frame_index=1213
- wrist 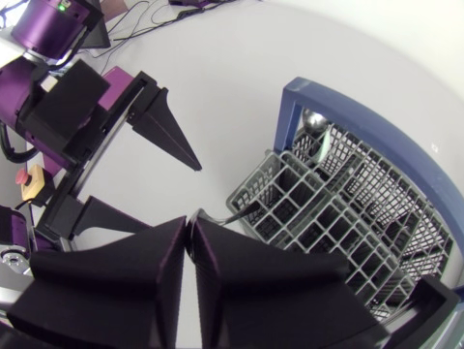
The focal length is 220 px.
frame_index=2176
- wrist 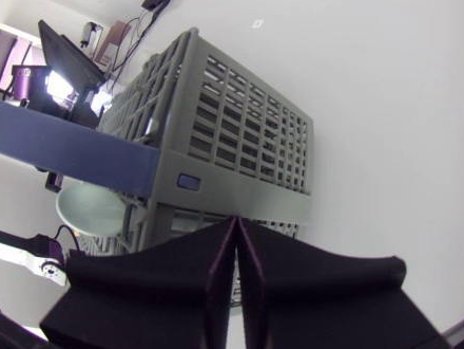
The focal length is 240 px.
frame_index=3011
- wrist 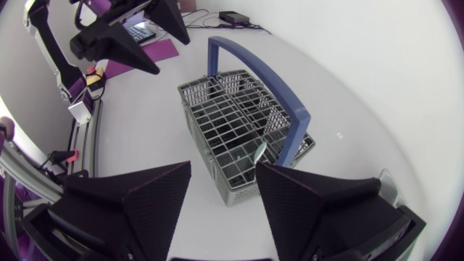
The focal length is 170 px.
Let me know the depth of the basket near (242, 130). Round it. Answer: Maybe 24 centimetres.
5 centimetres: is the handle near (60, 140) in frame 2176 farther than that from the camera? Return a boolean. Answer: true
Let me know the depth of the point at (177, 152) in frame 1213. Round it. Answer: Somewhere near 19 centimetres.
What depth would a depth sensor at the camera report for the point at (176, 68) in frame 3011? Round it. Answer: Looks like 56 centimetres.
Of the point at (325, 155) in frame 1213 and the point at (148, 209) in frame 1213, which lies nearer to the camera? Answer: The point at (325, 155) in frame 1213 is the nearer one.
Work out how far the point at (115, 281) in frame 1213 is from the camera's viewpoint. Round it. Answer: Roughly 3 centimetres from the viewpoint.
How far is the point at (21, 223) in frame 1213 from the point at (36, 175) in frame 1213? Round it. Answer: I get 21 centimetres.
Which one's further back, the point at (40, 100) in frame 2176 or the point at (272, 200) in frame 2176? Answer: The point at (40, 100) in frame 2176, it's more distant.
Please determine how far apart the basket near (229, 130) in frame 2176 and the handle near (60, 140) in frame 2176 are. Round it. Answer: Around 8 centimetres, point to point.
